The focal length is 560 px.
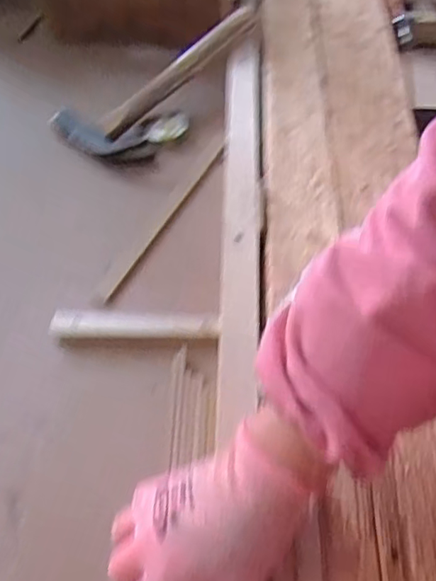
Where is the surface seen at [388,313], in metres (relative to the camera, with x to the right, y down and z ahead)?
(0.090, 0.012, 0.289)

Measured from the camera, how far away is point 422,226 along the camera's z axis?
0.281 metres

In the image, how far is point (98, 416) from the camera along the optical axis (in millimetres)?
462

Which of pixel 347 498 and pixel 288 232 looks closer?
pixel 347 498

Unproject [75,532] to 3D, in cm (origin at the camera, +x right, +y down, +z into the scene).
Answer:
(-10.5, 17.9, 41.6)

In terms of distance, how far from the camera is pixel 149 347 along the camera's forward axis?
49.1 centimetres

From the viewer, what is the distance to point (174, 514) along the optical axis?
338 mm

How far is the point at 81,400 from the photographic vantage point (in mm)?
467

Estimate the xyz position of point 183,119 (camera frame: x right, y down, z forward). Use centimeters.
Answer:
(-4.0, -20.1, 66.2)

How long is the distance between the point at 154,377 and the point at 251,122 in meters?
0.312

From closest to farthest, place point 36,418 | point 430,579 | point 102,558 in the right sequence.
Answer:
point 430,579
point 102,558
point 36,418

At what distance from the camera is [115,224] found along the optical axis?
22.64 inches

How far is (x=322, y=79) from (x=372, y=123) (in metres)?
0.086

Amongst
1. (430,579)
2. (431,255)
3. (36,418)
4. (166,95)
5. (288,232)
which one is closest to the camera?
(431,255)

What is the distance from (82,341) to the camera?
493 millimetres

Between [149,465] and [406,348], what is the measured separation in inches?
9.50

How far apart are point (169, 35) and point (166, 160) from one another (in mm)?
241

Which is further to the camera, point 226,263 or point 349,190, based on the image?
point 349,190

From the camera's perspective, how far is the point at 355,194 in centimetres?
56.7

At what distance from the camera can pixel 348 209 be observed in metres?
0.553

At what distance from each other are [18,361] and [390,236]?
13.15 inches

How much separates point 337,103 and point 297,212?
188mm

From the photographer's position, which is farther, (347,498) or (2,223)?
(2,223)
